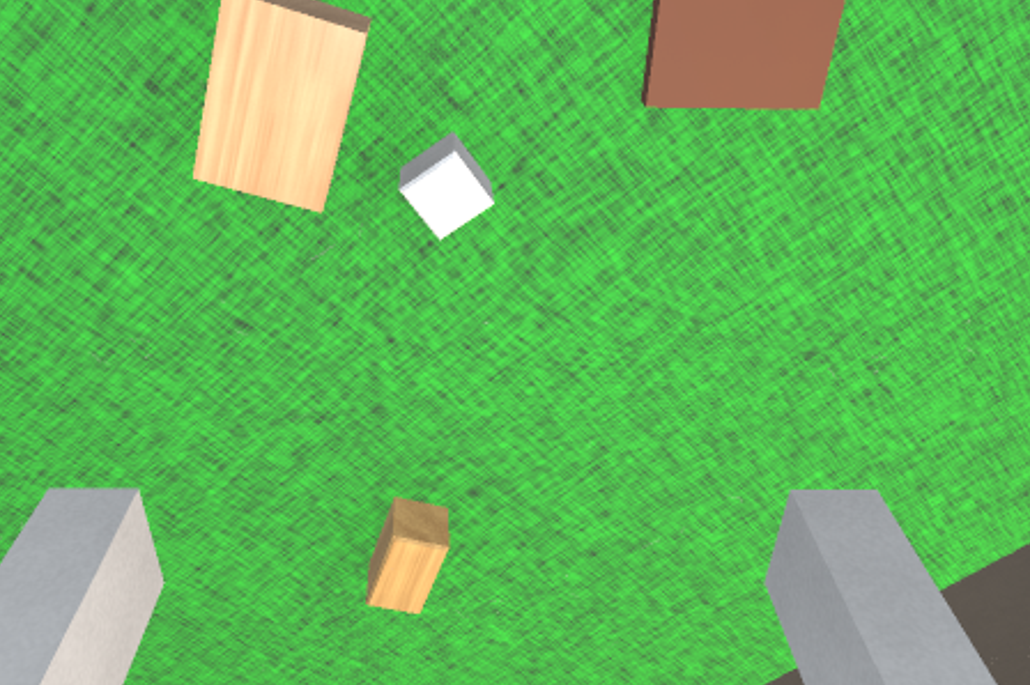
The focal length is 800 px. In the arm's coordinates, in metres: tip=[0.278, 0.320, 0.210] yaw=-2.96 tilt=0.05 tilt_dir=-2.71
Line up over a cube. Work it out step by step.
Cube: at (447, 185)
Spot straight below the gripper: (445, 122)
Error right in the picture ≈ 0.000 m
Error up in the picture ≈ -0.016 m
Picture right, in the arm's axes = (cos(yaw), sin(yaw)) = (cos(-2.96), sin(-2.96)) = (-0.984, -0.181)
Picture up, in the arm's axes = (-sin(yaw), cos(yaw)) = (0.181, -0.984)
Move = error right × picture right + error up × picture up = 0.000 × (-0.984, -0.181) + (-0.016) × (0.181, -0.984) = (-0.003, 0.016) m
Target = tip + move = (0.278, 0.320) + (-0.003, 0.016) = (0.275, 0.336) m
Length of the move = √((-0.003)² + 0.016²) = 0.016 m
Lined up before moving (within 0.02 m)? 0.016 < 0.02, so yes
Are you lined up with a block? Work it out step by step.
Block: at (279, 93)
Spot straight below the gripper: (445, 122)
Error right in the picture ≈ -0.059 m
Error up in the picture ≈ 0.019 m
Picture right, in the arm's axes = (cos(yaw), sin(yaw)) = (cos(-2.96), sin(-2.96)) = (-0.984, -0.181)
Picture up, in the arm's axes = (-sin(yaw), cos(yaw)) = (0.181, -0.984)
Move = error right × picture right + error up × picture up = -0.059 × (-0.984, -0.181) + 0.019 × (0.181, -0.984) = (0.061, -0.008) m
Target = tip + move = (0.278, 0.320) + (0.061, -0.008) = (0.339, 0.312) m
Length of the move = √(0.061² + (-0.008)²) = 0.062 m
Lined up (within 0.02 m)? 0.062 ≥ 0.02, so no
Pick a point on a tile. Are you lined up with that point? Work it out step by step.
Tile: at (748, 8)
Spot straight below the gripper: (445, 122)
Error right in the picture ≈ 0.110 m
Error up in the picture ≈ 0.046 m
Picture right, in the arm's axes = (cos(yaw), sin(yaw)) = (cos(-2.96), sin(-2.96)) = (-0.984, -0.181)
Picture up, in the arm's axes = (-sin(yaw), cos(yaw)) = (0.181, -0.984)
Move = error right × picture right + error up × picture up = 0.110 × (-0.984, -0.181) + 0.046 × (0.181, -0.984) = (-0.100, -0.065) m
Target = tip + move = (0.278, 0.320) + (-0.100, -0.065) = (0.178, 0.255) m
Length of the move = √((-0.100)² + (-0.065)²) = 0.119 m
Lined up (within 0.02 m)? 0.119 ≥ 0.02, so no
